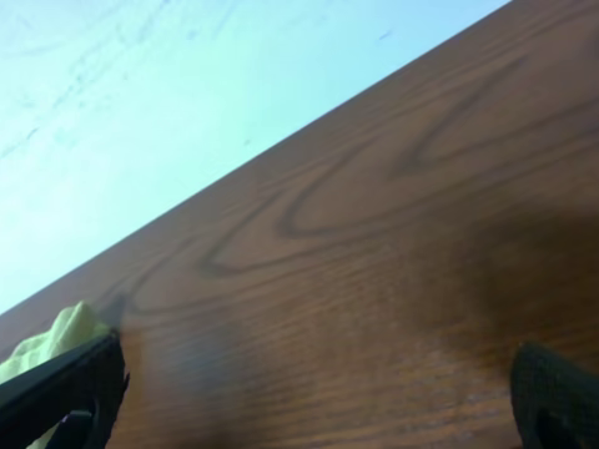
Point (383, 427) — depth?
19.8 cm
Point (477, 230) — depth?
21.9 cm
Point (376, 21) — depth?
32.6 cm
